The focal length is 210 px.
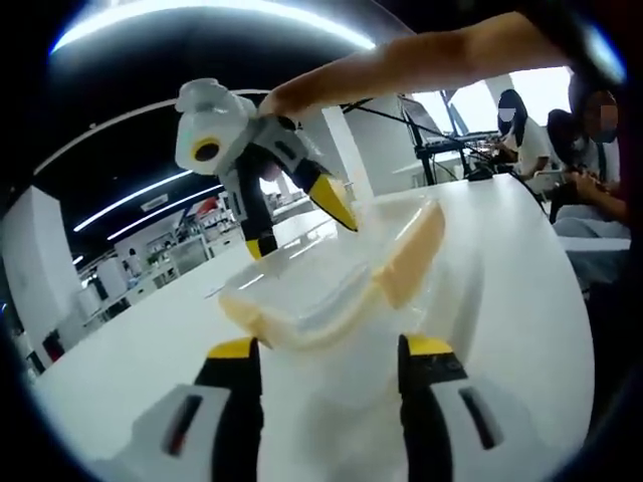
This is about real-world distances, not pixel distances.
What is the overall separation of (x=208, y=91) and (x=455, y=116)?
5.363 ft

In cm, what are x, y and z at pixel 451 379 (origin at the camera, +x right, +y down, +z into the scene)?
(4.9, 5.4, 5.9)

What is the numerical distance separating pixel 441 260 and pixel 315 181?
17.7 centimetres

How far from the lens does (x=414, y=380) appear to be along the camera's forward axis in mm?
65

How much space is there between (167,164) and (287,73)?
2.95 m

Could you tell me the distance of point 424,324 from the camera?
0.494 ft

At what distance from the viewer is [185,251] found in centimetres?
184.9

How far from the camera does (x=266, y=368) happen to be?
0.17 meters

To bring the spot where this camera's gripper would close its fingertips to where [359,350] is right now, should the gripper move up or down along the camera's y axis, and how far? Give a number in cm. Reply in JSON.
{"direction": "down", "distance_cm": 3.9}

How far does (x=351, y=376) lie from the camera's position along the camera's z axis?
0.13 meters

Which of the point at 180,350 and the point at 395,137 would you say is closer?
the point at 180,350

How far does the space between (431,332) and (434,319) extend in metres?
0.01

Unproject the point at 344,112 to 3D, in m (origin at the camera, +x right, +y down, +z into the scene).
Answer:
(0.494, -3.533, 5.119)

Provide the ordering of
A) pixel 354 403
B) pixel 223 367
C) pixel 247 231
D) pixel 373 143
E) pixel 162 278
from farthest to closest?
1. pixel 373 143
2. pixel 162 278
3. pixel 247 231
4. pixel 354 403
5. pixel 223 367

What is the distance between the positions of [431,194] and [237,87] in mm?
3278

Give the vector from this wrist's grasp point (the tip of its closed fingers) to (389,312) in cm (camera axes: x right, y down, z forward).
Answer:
(6.2, 1.7, 6.0)

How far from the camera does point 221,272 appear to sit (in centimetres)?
60.8

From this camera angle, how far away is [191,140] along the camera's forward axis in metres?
0.14

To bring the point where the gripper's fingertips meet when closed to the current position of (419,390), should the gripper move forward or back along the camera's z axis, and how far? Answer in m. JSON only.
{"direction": "back", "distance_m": 0.066}

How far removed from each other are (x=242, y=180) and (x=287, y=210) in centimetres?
322.0

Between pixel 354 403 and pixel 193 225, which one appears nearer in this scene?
pixel 354 403

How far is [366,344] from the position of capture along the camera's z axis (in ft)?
0.52

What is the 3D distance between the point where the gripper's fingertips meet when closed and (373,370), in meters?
0.06

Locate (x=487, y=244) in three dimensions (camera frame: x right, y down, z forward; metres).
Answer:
(0.204, 0.005, 0.211)

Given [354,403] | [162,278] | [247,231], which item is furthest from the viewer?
[162,278]

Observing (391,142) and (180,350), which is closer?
(180,350)

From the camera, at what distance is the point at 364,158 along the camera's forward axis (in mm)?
5365
